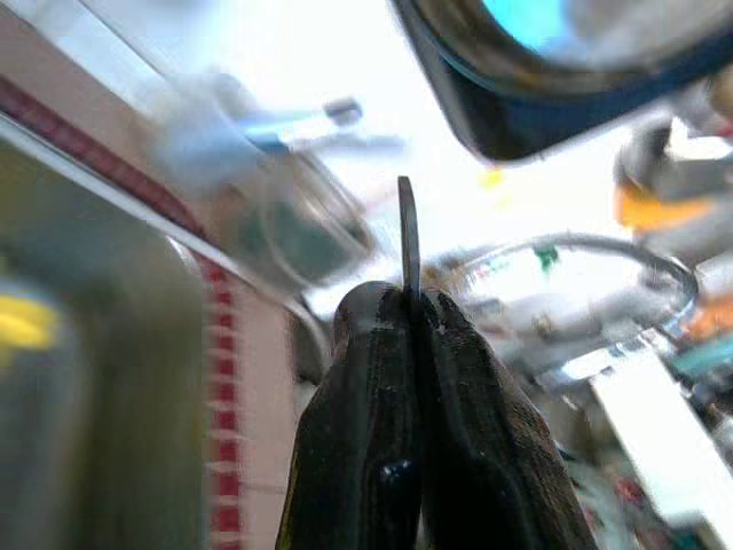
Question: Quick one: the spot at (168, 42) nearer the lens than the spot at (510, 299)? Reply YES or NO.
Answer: YES.

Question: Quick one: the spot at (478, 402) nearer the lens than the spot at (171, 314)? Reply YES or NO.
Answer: YES.

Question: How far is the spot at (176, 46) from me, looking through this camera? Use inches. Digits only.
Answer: 13.1

